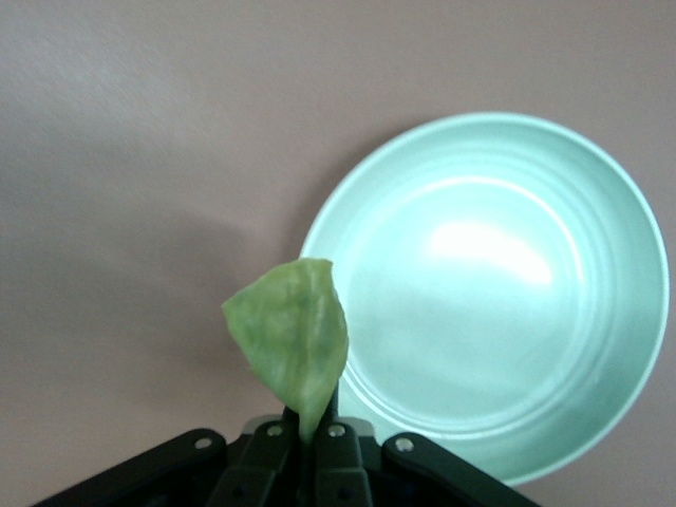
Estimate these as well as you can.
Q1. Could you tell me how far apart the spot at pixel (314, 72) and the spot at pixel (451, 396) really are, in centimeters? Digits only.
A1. 19

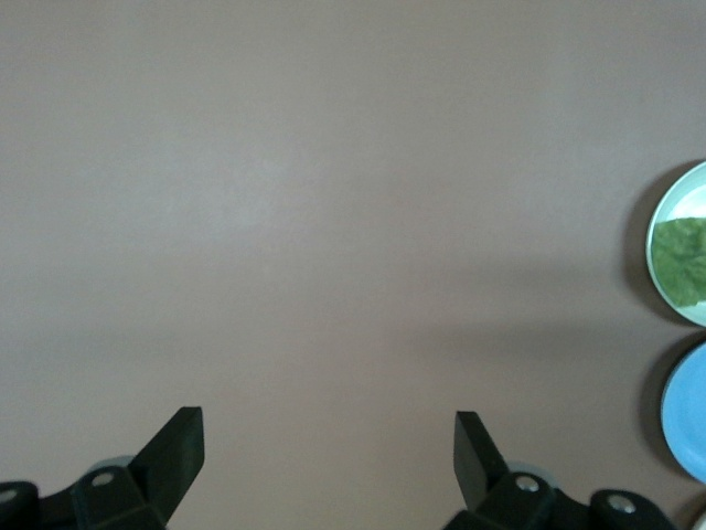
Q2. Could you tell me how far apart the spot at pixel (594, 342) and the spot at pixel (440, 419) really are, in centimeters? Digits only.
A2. 21

